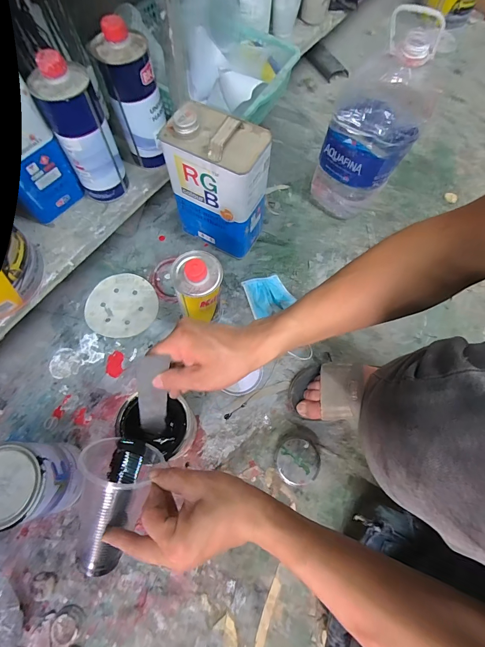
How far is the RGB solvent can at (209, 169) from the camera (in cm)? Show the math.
Edge pixels: (214, 109), (215, 247)
Physical span ≈ 27.1 cm
Apparent span = √((215 − 214)² + (247 − 109)²) = 138 px
Focal length ≈ 320 px
Depth = focal length × physical span / apparent span = 320 × 27.1 / 138 = 62.8 cm
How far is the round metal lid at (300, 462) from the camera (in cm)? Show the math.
Edge pixels: (296, 437), (296, 487)
Physical span ≈ 8.8 cm
Apparent span = 487 − 437 = 50 px
Depth = focal length × physical span / apparent span = 320 × 8.8 / 50 = 56.3 cm
